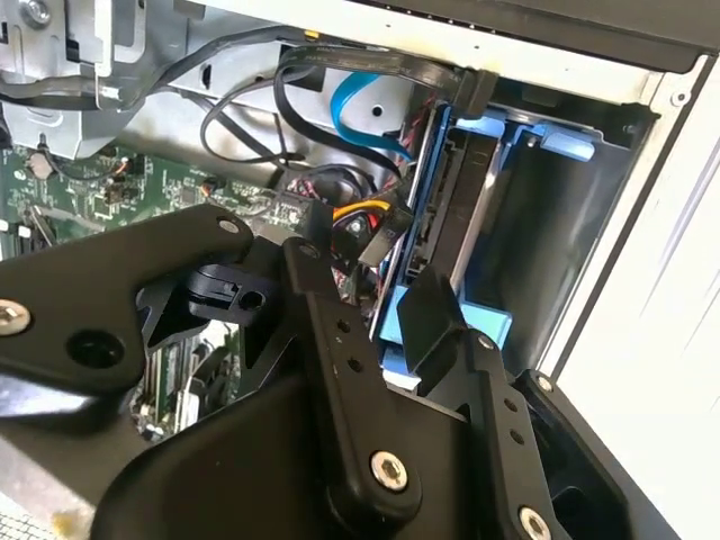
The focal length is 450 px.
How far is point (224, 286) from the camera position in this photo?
0.103m

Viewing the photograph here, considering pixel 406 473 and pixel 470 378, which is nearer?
pixel 406 473

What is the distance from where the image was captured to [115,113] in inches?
10.38

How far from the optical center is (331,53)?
0.478ft

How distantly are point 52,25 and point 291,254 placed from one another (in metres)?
0.222

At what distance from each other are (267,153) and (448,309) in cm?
21.4

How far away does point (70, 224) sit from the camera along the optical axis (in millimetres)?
365

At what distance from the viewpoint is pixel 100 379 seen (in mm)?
60

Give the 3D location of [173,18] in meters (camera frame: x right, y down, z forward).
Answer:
(-0.086, -0.116, 0.204)

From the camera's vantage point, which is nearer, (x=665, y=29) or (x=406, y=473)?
(x=406, y=473)

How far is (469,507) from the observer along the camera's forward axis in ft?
0.236

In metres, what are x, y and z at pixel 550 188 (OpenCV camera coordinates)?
(0.105, -0.044, 0.242)

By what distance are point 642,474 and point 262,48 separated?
43.1cm

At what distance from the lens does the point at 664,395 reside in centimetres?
34.5

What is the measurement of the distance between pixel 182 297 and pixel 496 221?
10.04 inches

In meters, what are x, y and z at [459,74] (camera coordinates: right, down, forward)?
(0.032, -0.061, 0.139)

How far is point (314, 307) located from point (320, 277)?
0.056 feet

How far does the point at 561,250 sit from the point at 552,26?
0.097 metres

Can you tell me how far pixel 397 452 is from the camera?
6.7 cm

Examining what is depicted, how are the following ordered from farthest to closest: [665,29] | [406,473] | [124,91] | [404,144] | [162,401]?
[162,401], [404,144], [124,91], [665,29], [406,473]

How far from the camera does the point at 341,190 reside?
0.320 metres

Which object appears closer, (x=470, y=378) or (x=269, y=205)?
(x=470, y=378)

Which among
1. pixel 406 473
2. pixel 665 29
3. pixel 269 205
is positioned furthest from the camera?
pixel 269 205
